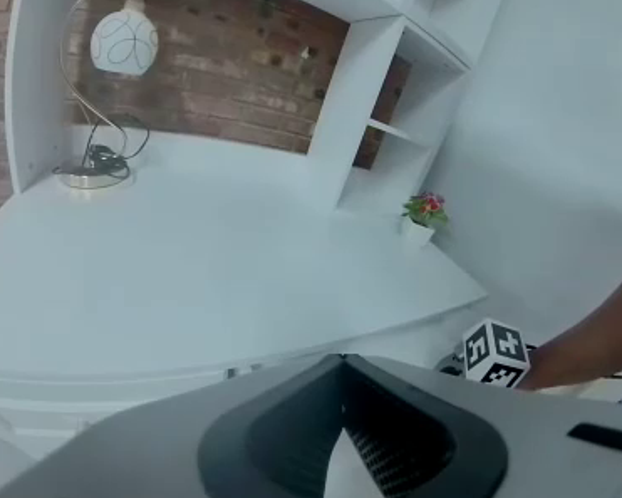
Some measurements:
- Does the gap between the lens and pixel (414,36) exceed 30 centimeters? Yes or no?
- Yes
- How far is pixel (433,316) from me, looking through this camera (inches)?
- 17.4 inches
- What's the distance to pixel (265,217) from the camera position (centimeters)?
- 55.4 centimeters
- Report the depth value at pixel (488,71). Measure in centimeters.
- 63.2 centimeters
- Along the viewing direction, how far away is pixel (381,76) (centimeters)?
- 48.1 centimeters
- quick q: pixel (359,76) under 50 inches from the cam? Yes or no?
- Yes
